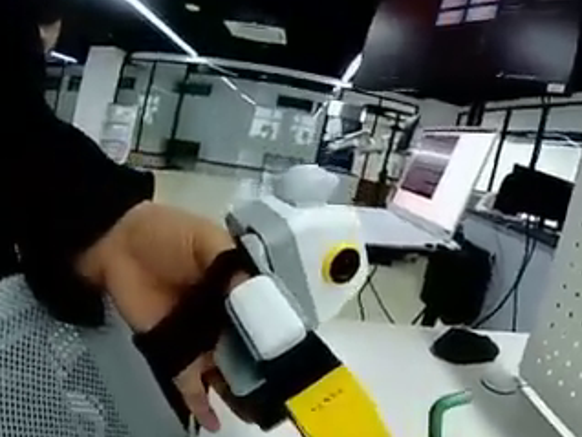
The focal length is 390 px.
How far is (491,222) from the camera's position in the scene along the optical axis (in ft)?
8.152

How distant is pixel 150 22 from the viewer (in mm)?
4477

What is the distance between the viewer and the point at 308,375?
0.127m

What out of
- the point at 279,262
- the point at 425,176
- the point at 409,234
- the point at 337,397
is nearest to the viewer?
the point at 337,397

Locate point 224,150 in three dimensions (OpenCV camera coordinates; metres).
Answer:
(-1.034, -0.994, 5.687)

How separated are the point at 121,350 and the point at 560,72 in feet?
2.122

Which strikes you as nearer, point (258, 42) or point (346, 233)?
point (346, 233)

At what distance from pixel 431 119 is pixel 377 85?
4543mm

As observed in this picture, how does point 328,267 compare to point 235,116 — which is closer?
point 328,267

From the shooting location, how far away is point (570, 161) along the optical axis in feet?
12.516

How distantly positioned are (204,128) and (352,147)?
92.66 inches

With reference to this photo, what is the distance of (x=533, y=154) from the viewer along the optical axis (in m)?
4.440

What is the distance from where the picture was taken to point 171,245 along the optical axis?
199 mm

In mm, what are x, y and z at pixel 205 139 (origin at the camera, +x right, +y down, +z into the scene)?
(-1330, -1164, 5676)

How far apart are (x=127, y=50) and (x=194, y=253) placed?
6469 millimetres

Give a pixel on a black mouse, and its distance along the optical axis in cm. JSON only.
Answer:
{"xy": [467, 344], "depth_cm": 48.7}

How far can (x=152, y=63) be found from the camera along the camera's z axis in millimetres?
5531

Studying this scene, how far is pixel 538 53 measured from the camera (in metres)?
0.495
